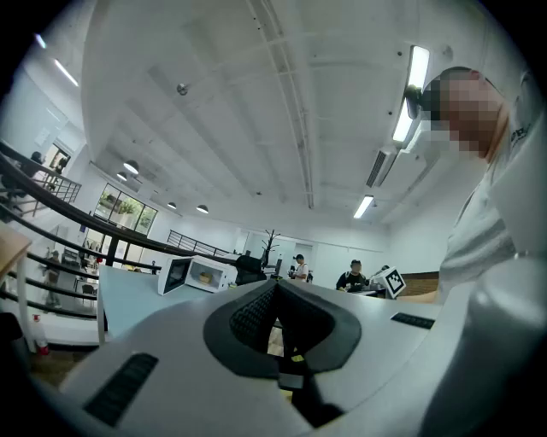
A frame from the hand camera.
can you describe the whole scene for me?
it's a fisheye view of a bright room with a high white ceiling, strip lights and a curved dark railing on the left. a white microwave sits on a table, and a dark gripper is in the foreground. a person with a blurred face is close by on the right, with a couple more people in the background.
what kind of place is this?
an open indoor workspace, like an office or lab
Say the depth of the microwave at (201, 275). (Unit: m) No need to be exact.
Its depth is about 1.1 m.
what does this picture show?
a wide-angle view from a gripper in a bright indoor space, with a microwave on a table and a few people around.
